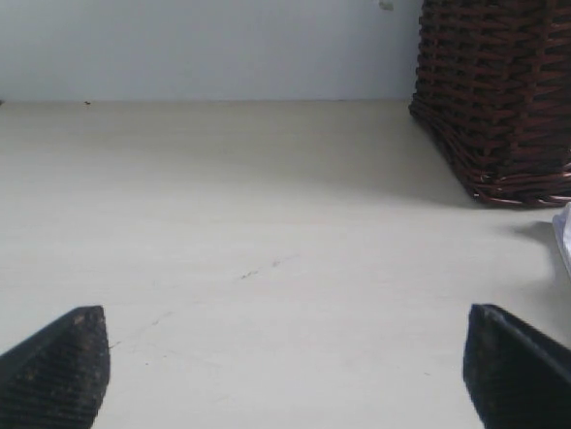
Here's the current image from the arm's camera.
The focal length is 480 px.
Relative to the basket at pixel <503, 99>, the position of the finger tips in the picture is lower.
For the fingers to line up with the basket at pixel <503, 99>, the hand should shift 0.18 meters right.
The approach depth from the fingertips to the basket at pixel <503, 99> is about 0.31 meters.
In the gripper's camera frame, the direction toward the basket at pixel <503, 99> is up.
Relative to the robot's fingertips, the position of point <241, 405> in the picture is lower.
